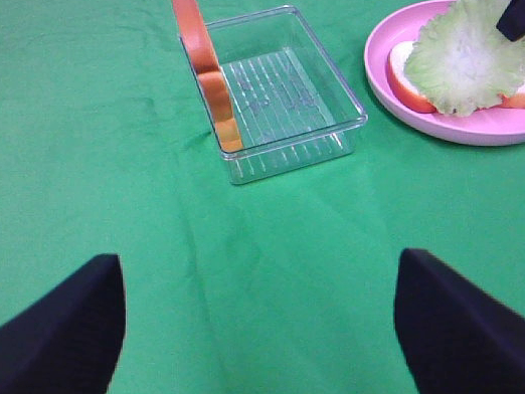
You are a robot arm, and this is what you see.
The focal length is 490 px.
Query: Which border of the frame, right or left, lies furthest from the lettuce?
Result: left
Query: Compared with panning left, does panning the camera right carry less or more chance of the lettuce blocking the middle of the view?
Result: more
